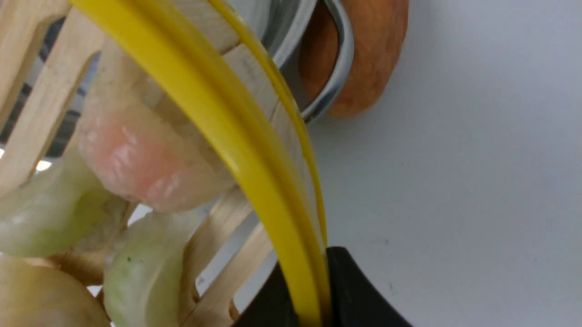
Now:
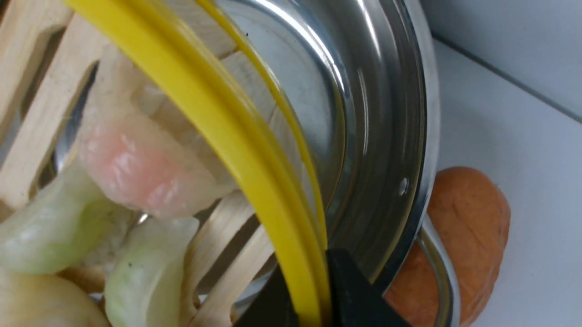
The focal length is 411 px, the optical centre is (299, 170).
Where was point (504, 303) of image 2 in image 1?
[412, 90]
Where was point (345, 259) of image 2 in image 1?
on the gripper
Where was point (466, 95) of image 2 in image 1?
out of view
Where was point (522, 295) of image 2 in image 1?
[427, 82]
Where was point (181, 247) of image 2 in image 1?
moved
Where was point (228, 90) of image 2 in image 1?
moved
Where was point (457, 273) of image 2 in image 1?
[351, 25]
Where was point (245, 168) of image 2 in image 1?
moved
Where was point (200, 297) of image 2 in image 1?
moved
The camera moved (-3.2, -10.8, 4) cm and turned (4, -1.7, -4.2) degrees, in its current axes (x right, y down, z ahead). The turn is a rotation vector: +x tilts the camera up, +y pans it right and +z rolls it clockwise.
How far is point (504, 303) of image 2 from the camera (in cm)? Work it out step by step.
In image 1: (412, 90)
Lens distortion: small
With the camera's turn undone = (412, 90) rotated by (-4, 1.7, 4.2) degrees = (428, 128)
Disparity in y = 128 - 303 = -175 px
Pixels from centre = 128 - 170 = -42 px
Depth = (focal length * move down - pixels from centre * move ahead) / disparity = (411 * (-10.8) - (-42) * 4) / (-175) = (-4438.8 - (-168)) / (-175) = -4270.8 / (-175) = 24.4 cm
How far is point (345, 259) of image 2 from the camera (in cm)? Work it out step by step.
In image 1: it moves with the camera, so can't triangulate
Depth by eye: about 10.5 cm
